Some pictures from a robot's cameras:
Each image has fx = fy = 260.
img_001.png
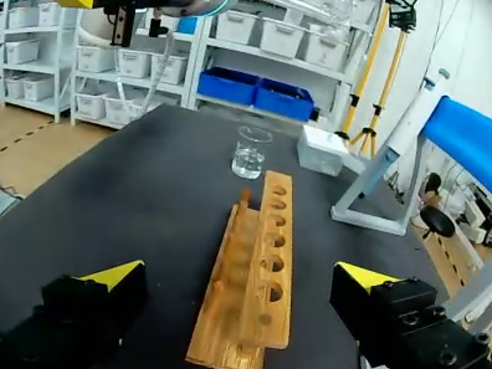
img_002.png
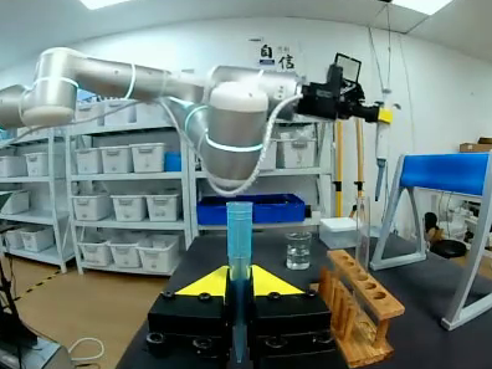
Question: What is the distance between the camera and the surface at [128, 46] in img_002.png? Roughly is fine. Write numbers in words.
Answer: two hundred forty-five centimetres

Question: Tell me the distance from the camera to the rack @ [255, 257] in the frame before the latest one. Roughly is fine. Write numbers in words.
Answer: twenty-two centimetres

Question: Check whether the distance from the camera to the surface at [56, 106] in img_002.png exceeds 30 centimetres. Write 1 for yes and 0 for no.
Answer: 1

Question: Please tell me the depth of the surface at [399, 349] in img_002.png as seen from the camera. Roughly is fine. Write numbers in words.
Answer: twenty-six centimetres

